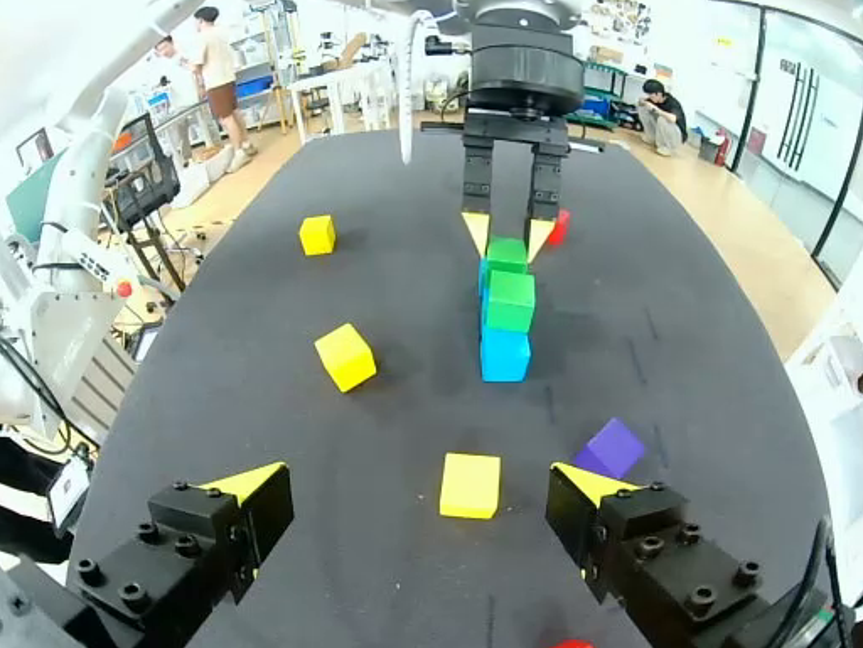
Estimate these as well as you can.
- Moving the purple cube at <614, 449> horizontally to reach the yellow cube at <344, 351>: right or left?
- Left
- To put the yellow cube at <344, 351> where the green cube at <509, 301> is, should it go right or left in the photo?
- Right
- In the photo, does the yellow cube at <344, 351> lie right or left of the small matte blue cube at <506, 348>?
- Left
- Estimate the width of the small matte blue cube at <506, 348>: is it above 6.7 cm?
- Nope
